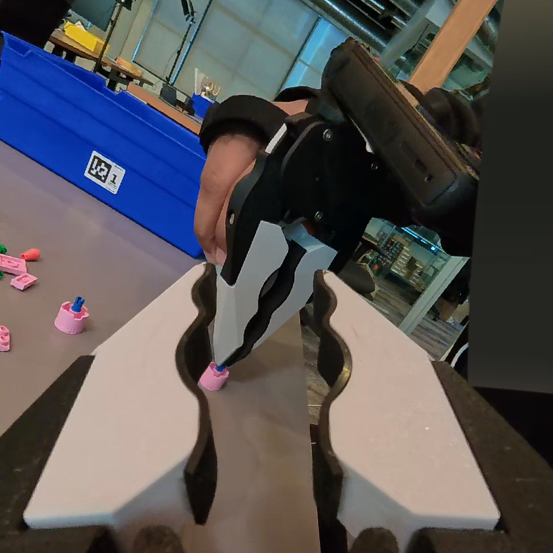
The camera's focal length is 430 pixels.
(1) Looking at this photo, what's the depth of the spot at <140, 490>?
Solution: 63 millimeters
(2) Which sits further from the lens, the spot at <43, 181> or the spot at <57, 370>?
Solution: the spot at <43, 181>
(3) What is the true 3D distance from the spot at <43, 181> to the spot at <126, 164>?
Solution: 85 millimeters
(4) Depth of the spot at <126, 164> from the viewer?
Solution: 469 millimeters
(5) From this vantage point, how far off is the spot at <26, 218>?
Solution: 349 millimeters
(6) What's the z-distance of the spot at <322, 442> from the camera?
Solution: 75 millimeters
